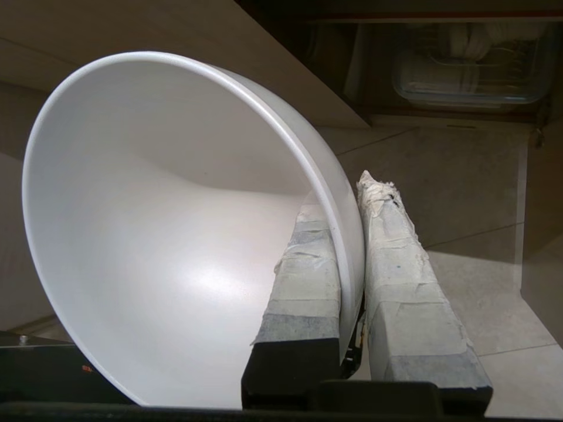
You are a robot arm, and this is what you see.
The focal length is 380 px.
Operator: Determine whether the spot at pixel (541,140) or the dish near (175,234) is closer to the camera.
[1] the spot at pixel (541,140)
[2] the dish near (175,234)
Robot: 2
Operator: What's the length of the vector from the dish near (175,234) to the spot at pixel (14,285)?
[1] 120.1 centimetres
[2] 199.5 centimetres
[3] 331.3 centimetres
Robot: 1
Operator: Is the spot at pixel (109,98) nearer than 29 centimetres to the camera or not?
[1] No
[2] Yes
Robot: 2
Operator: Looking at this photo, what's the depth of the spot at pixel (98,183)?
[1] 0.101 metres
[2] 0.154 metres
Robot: 2
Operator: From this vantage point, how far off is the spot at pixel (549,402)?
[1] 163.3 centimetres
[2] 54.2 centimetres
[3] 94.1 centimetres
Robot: 3
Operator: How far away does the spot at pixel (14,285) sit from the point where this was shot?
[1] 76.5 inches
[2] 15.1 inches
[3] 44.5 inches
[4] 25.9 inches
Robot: 3
